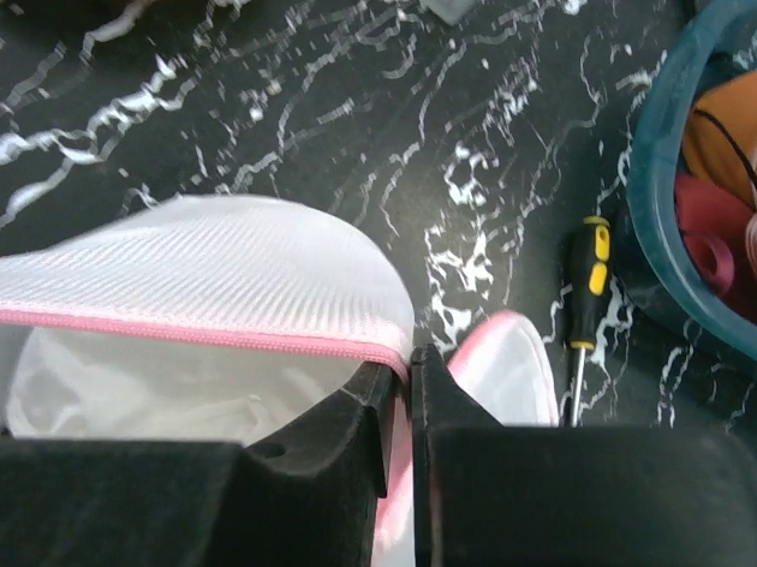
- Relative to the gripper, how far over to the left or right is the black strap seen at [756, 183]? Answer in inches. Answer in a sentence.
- The side-to-side move that centers the gripper on the black strap seen at [756, 183] is 8.9 in to the right.
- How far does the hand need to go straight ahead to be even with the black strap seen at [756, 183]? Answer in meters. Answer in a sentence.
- Projected onto the approach axis, the distance from the fingertips to the black strap seen at [756, 183] comes to 0.190 m.
